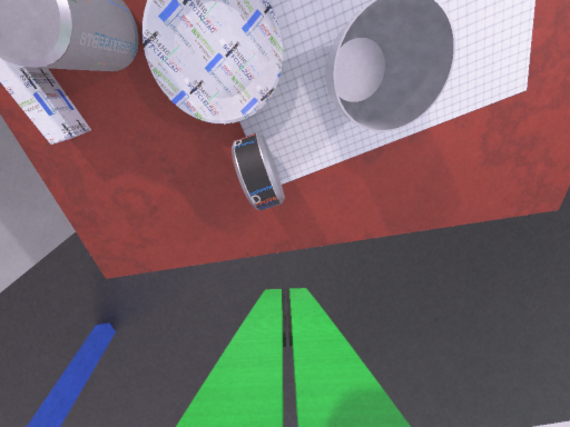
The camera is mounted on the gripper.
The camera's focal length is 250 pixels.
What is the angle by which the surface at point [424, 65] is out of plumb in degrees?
8
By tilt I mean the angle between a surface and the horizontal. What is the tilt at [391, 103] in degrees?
77
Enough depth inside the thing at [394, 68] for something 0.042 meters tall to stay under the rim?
Yes
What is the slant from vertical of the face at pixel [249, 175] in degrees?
71
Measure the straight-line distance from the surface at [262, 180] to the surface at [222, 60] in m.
0.140
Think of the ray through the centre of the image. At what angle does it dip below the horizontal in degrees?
61
